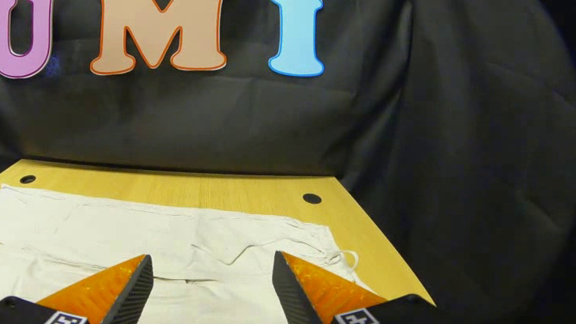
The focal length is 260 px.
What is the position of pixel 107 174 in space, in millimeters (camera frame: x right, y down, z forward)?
(-470, 43, 542)

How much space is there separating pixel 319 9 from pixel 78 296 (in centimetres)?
76.0

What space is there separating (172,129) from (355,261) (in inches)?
21.57

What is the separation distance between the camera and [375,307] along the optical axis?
0.084m

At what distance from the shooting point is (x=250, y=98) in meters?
0.612

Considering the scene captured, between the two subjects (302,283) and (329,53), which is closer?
(302,283)

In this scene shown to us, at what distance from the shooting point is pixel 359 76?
69.8cm

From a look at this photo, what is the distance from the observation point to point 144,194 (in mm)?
515

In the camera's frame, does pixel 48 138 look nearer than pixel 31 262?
No

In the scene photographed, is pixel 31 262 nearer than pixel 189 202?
Yes

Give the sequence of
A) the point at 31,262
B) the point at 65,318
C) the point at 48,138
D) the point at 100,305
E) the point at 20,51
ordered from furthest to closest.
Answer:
1. the point at 48,138
2. the point at 20,51
3. the point at 31,262
4. the point at 100,305
5. the point at 65,318

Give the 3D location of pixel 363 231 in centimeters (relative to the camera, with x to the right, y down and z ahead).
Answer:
(19.3, 18.5, 57.7)

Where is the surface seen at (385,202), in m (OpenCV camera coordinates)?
(0.366, 0.164, 0.868)

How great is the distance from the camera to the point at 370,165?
2.818ft

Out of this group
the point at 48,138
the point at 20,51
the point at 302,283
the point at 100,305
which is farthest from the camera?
the point at 48,138

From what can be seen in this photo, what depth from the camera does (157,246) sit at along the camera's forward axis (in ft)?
1.250

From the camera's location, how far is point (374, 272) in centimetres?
44.7

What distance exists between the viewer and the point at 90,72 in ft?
1.384

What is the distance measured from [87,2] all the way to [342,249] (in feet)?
2.827

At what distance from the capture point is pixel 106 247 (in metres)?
0.332

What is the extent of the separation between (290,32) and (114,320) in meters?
0.679

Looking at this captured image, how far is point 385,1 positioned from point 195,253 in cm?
93.9

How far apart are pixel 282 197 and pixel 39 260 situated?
574 mm
